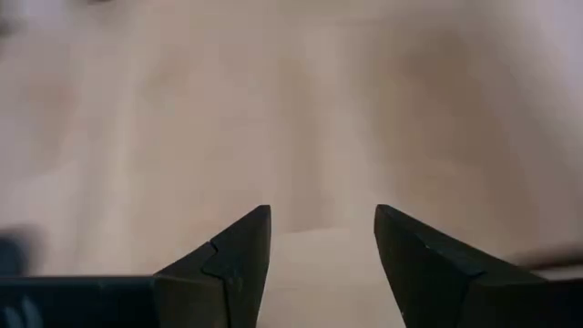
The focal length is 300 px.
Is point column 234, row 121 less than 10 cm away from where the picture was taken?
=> no
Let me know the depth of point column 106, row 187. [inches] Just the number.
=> 12.2
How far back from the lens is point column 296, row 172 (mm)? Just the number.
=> 300
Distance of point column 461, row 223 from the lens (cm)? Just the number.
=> 26.9
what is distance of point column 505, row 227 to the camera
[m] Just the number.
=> 0.264
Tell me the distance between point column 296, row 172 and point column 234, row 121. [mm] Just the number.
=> 93
